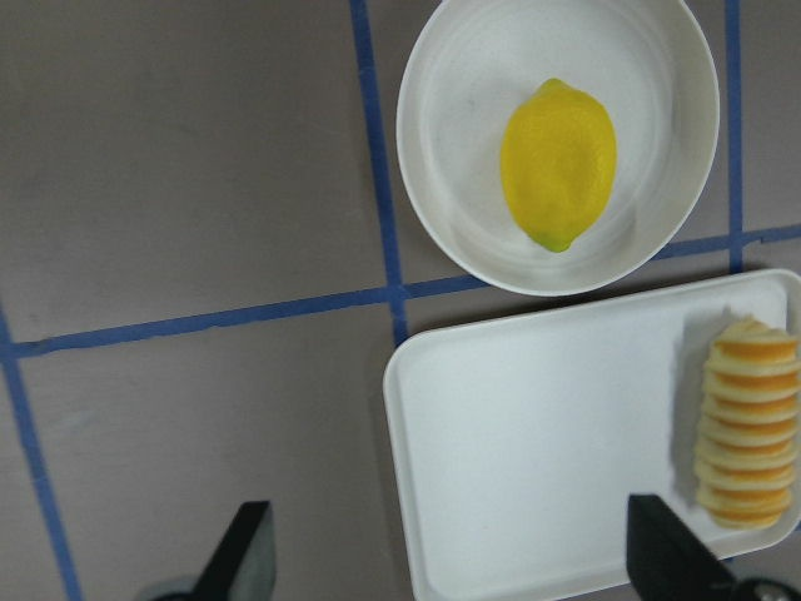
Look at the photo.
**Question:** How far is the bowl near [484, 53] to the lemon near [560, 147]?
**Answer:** roughly 8.4 cm

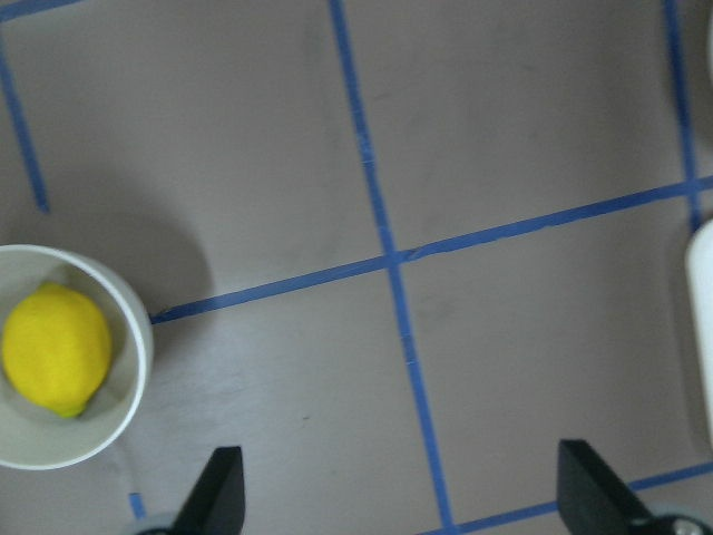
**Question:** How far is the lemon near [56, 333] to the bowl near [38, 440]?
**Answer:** roughly 8.5 cm

